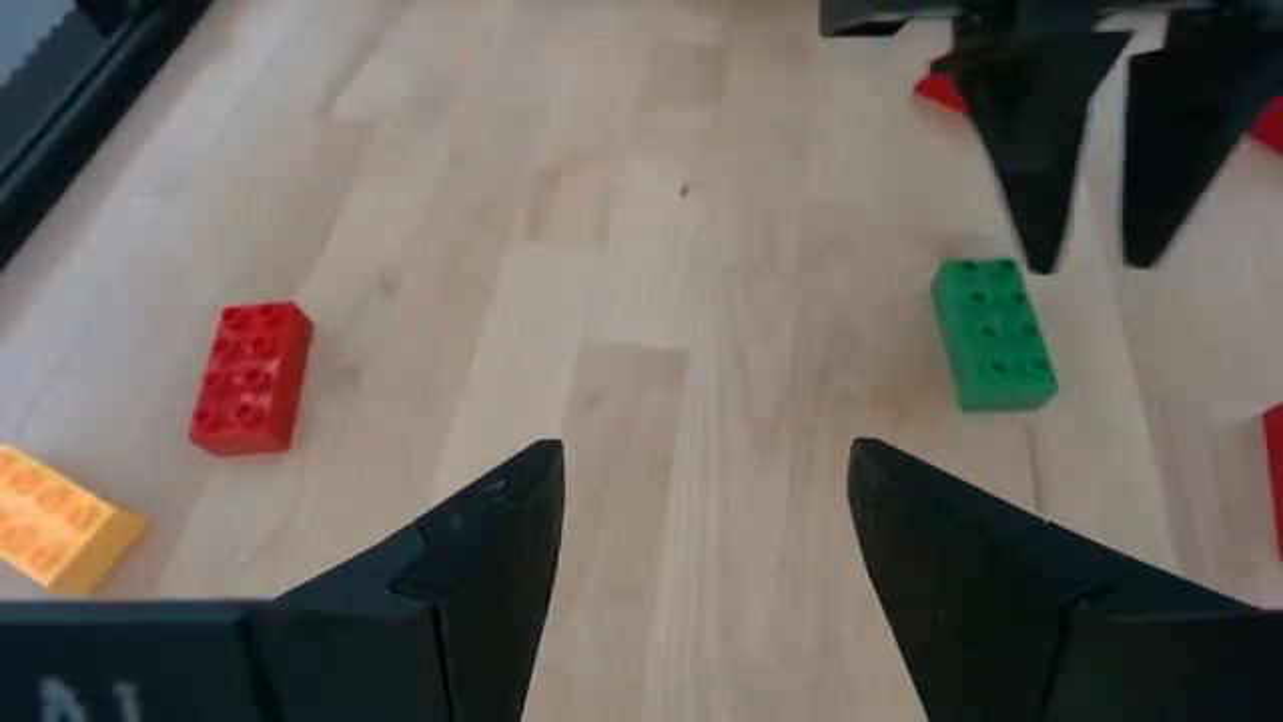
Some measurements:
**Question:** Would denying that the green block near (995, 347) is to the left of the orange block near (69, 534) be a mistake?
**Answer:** no

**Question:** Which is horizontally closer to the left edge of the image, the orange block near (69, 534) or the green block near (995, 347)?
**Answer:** the orange block

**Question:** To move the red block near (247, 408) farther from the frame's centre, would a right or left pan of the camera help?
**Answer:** right

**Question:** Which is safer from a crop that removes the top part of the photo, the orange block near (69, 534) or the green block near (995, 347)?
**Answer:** the orange block

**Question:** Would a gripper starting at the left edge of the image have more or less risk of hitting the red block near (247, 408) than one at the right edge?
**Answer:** more

